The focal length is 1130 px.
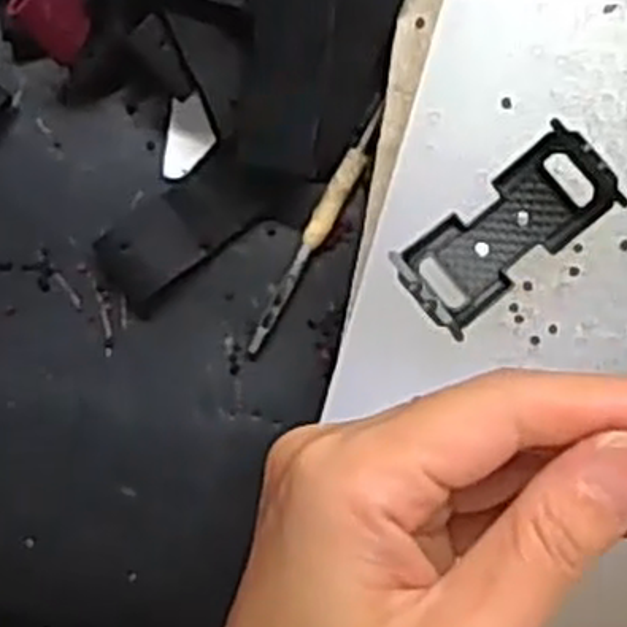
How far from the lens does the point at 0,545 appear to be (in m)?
0.35

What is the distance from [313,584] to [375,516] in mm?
18

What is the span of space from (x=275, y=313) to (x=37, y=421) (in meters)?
0.08

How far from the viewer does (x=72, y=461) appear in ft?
1.17

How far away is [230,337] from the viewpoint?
35.7 cm

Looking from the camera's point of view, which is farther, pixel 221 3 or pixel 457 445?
pixel 221 3

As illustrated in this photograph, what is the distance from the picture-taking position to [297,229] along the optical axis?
35.6 centimetres

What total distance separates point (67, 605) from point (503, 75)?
0.20 meters

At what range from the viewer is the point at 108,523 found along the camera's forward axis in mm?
350

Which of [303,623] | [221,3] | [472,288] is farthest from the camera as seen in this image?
[221,3]

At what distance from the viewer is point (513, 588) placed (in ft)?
0.70

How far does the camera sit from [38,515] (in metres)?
0.35

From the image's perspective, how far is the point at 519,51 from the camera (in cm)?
31.3

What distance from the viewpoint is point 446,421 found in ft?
0.72

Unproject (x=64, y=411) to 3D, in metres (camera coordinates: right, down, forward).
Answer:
(-0.080, 0.031, 0.357)

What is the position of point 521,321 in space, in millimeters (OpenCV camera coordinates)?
(55, 2, 307)

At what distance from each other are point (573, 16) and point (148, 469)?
181mm

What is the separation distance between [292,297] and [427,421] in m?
0.14

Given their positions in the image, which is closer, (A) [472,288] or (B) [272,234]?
(A) [472,288]

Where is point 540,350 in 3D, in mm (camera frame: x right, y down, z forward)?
(60, 10, 307)

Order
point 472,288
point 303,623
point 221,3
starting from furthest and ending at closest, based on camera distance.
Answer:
point 221,3
point 472,288
point 303,623

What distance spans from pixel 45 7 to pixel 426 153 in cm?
12.0
